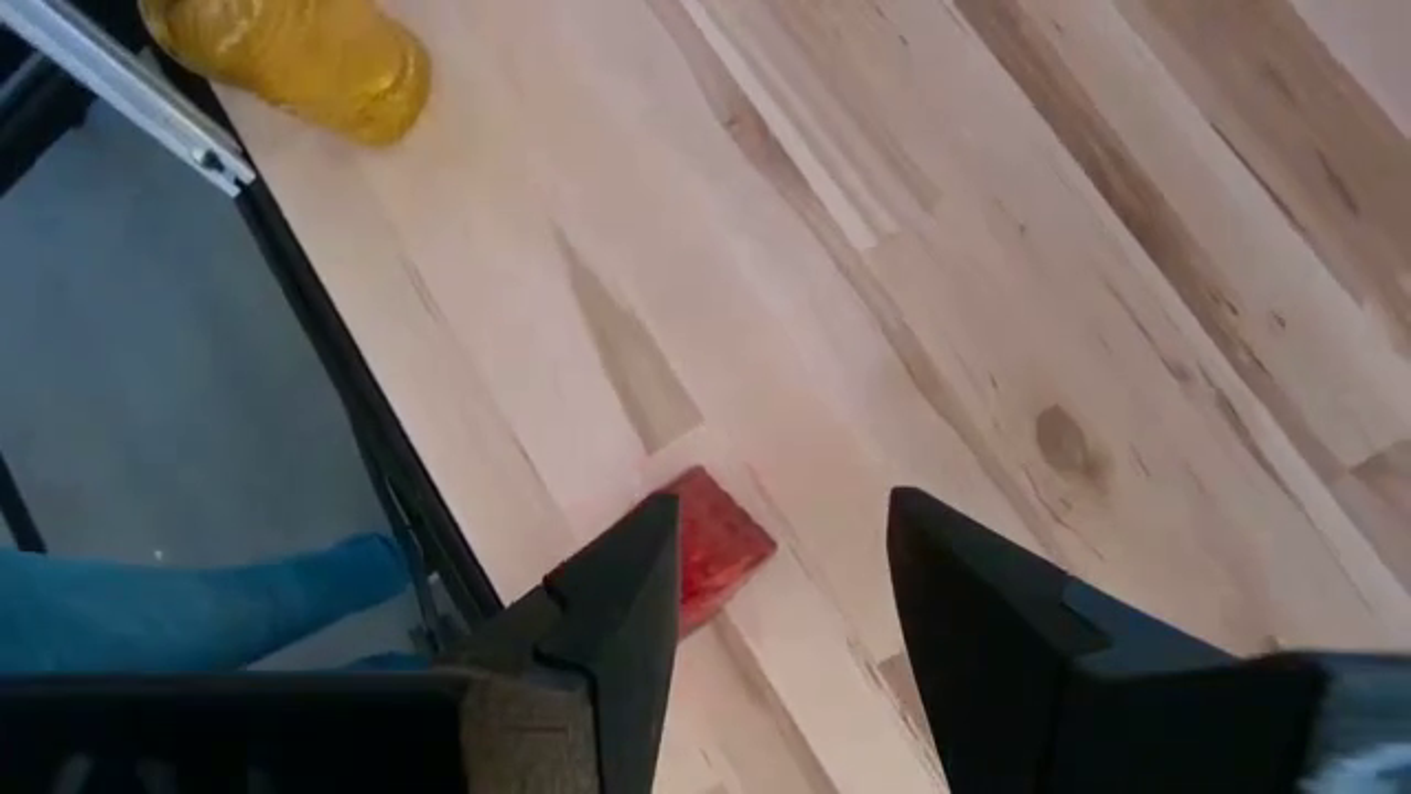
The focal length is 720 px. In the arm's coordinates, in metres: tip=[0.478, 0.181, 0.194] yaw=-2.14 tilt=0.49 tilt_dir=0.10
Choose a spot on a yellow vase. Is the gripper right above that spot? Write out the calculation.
Yellow vase: pixel (325, 56)
Where the gripper would land: (893, 451)
Offset right in the picture ≈ -0.226 m
Offset up in the picture ≈ 0.163 m
Picture right, in the arm's axes = (cos(yaw), sin(yaw)) = (cos(-2.14), sin(-2.14)) = (-0.539, -0.842)
Picture up, in the arm's axes = (-sin(yaw), cos(yaw)) = (0.842, -0.539)
Move = offset right × picture right + offset up × picture up = -0.226 × (-0.539, -0.842) + 0.163 × (0.842, -0.539) = (0.259, 0.102) m
Goal = tip + move = (0.478, 0.181) + (0.259, 0.102) = (0.737, 0.283) m
Distance to move = √(0.259² + 0.102²) = 0.278 m
Lined up (within 0.02 m)? 0.278 ≥ 0.02, so no
